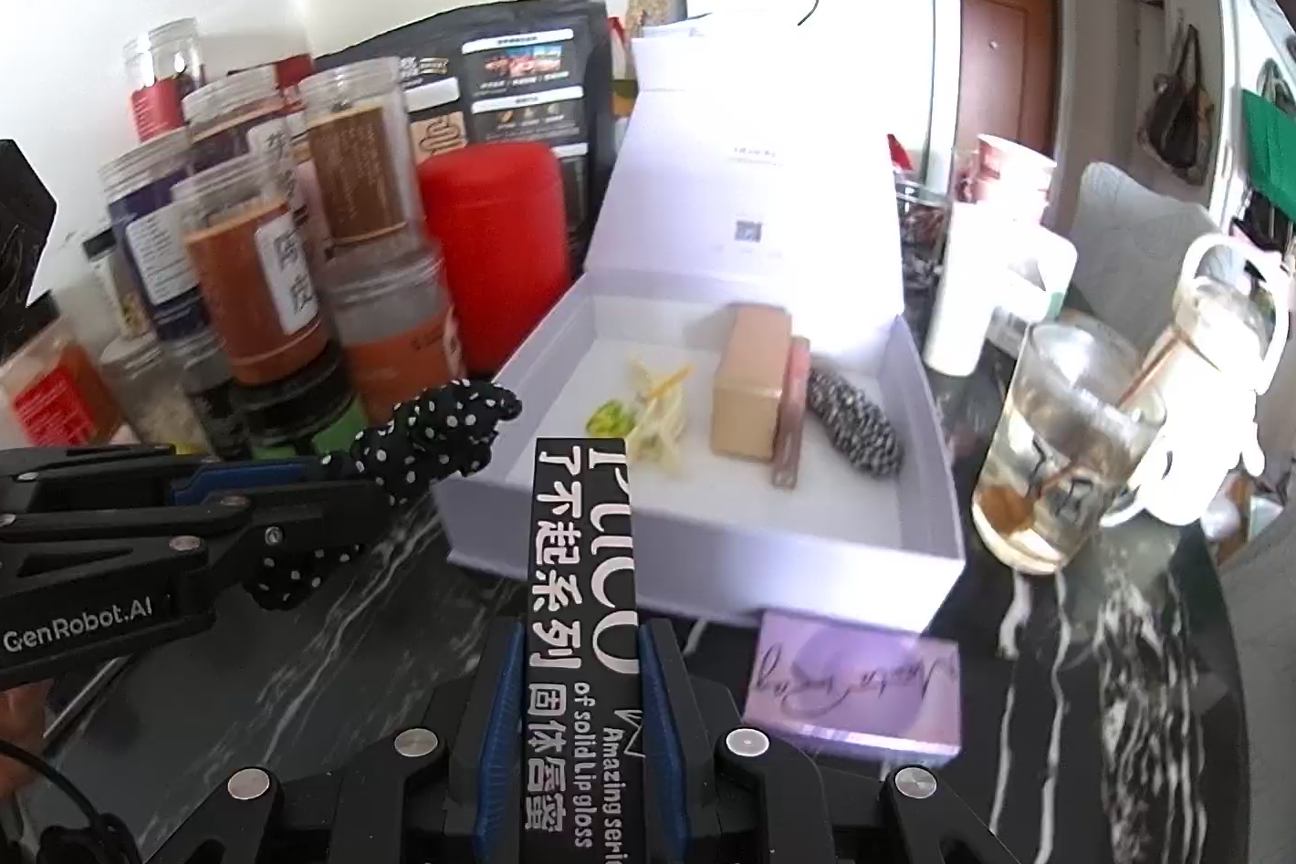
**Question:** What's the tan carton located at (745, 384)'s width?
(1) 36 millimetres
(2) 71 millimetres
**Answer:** (1)

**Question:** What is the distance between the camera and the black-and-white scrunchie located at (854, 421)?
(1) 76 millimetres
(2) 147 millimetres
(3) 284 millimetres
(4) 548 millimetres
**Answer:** (3)

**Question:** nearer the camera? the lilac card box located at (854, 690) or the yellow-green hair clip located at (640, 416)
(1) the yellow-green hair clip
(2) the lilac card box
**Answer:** (2)

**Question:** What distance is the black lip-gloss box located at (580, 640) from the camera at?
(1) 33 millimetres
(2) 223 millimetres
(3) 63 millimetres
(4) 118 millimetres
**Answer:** (4)

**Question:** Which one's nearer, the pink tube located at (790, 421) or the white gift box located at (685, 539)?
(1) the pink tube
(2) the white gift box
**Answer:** (2)

